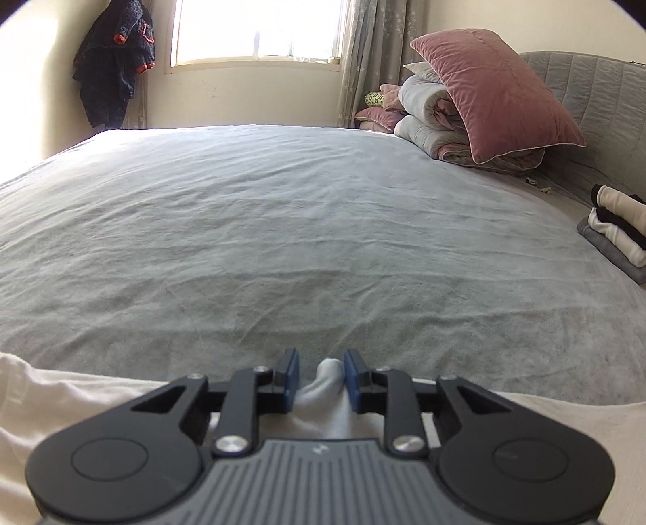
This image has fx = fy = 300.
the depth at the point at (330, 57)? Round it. About 79 in.
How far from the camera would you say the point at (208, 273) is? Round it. I'd say 9 in.
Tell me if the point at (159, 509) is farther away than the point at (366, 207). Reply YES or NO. NO.
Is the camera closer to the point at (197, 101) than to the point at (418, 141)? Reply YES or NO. NO.
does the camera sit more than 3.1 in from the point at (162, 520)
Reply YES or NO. NO.
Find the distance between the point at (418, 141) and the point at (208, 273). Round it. It comes to 42 in.
